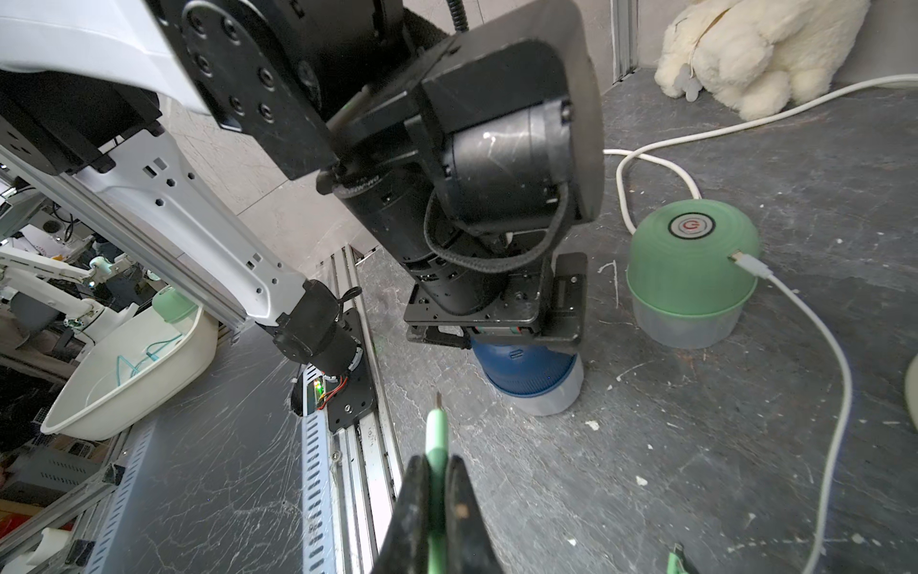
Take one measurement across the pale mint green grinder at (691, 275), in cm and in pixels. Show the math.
Actual size ~ 12.4 cm
Opposite edges: (681, 347), (702, 199)
Size in the image = sqrt((702 - 681)**2 + (347 - 199)**2) = 149 px
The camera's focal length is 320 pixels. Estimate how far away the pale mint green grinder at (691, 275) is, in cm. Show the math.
Distance = focal length * actual size / size in the image = 320 * 12.4 / 149 = 26.6 cm
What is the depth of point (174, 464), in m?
0.523
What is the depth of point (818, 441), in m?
0.232
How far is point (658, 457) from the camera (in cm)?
26.5
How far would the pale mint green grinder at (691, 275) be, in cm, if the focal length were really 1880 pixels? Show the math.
Distance = focal length * actual size / size in the image = 1880 * 12.4 / 149 = 156.5 cm
